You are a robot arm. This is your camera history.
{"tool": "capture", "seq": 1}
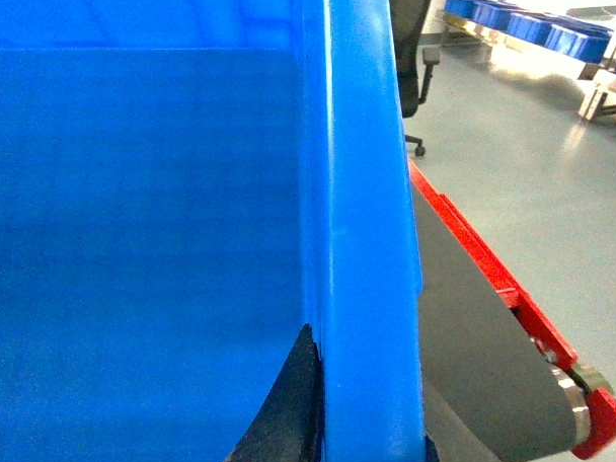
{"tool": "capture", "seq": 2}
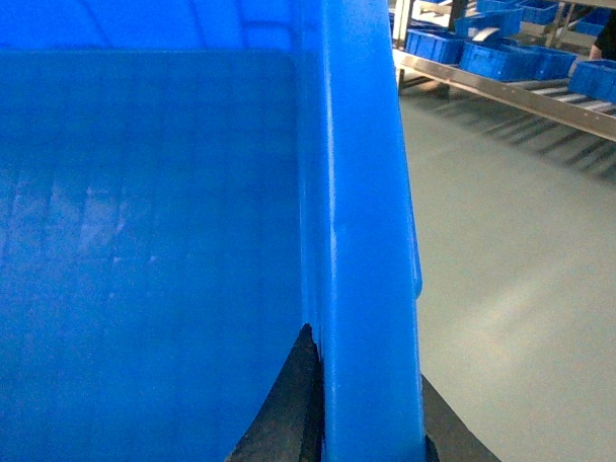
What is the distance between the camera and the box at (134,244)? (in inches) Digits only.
9.5

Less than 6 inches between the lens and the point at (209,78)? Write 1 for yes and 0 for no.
0

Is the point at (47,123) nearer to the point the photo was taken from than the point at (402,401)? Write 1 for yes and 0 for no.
0

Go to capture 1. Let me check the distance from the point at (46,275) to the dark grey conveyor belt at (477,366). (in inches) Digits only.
15.4

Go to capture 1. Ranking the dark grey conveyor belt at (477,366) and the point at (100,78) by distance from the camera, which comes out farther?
dark grey conveyor belt at (477,366)

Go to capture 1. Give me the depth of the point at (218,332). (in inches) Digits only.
8.7

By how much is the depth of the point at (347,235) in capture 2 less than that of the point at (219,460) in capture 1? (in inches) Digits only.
4.9

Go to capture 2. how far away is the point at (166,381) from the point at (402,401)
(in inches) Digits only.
7.2

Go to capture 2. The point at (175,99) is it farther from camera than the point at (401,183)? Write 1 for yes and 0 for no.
1

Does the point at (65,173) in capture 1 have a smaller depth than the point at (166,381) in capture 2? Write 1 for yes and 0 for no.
0

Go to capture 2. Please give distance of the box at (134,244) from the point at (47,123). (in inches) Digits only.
4.1

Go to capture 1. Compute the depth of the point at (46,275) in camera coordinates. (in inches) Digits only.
9.2

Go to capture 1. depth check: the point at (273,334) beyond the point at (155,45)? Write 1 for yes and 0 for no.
0

